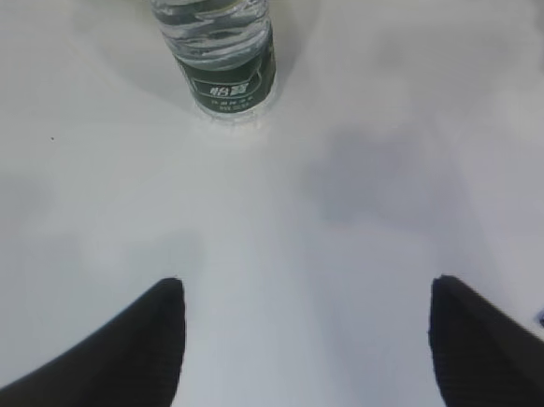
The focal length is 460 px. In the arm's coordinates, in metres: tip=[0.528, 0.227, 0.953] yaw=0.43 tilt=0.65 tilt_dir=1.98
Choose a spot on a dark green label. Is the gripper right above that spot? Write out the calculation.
Dark green label: at (227, 91)
Spot straight below the gripper: (299, 317)
Error right in the picture ≈ -0.046 m
Error up in the picture ≈ 0.131 m
Picture right, in the arm's axes = (cos(yaw), sin(yaw)) = (cos(0.43), sin(0.43)) = (0.909, 0.417)
Picture up, in the arm's axes = (-sin(yaw), cos(yaw)) = (-0.417, 0.909)
Move = error right × picture right + error up × picture up = -0.046 × (0.909, 0.417) + 0.131 × (-0.417, 0.909) = (-0.096, 0.100) m
New position = tip + move = (0.528, 0.227) + (-0.096, 0.100) = (0.432, 0.327) m
Length of the move = √((-0.096)² + 0.100²) = 0.139 m
Lined up (within 0.02 m)? 0.139 ≥ 0.02, so no
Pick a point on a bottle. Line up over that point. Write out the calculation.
Bottle: at (212, 21)
Spot straight below the gripper: (299, 317)
Error right in the picture ≈ -0.045 m
Error up in the picture ≈ 0.139 m
Picture right, in the arm's axes = (cos(yaw), sin(yaw)) = (cos(0.43), sin(0.43)) = (0.909, 0.417)
Picture up, in the arm's axes = (-sin(yaw), cos(yaw)) = (-0.417, 0.909)
Move = error right × picture right + error up × picture up = -0.045 × (0.909, 0.417) + 0.139 × (-0.417, 0.909) = (-0.099, 0.108) m
New position = tip + move = (0.528, 0.227) + (-0.099, 0.108) = (0.429, 0.335) m
Length of the move = √((-0.099)² + 0.108²) = 0.147 m
Lined up already (within 0.02 m)? 0.147 ≥ 0.02, so no
